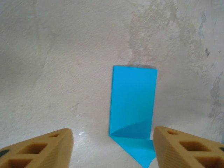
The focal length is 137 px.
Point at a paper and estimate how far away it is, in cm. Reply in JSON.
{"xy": [133, 101], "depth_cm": 22.1}
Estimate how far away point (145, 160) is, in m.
0.243
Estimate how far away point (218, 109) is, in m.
0.511
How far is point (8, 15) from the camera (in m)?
0.114
